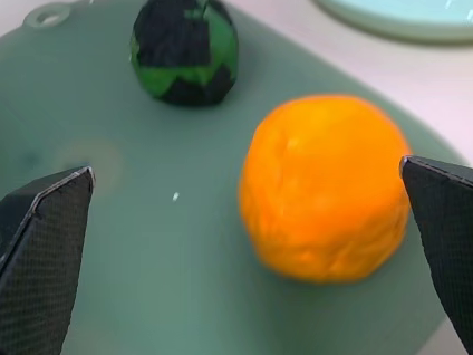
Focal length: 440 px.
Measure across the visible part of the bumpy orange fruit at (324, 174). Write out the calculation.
True size: about 6.7 cm
Endpoints: (324, 95), (324, 281)
Apparent size = 281 - 95 = 186 px
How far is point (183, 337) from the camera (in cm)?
16.5
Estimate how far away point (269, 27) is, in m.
0.297
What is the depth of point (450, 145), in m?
0.213
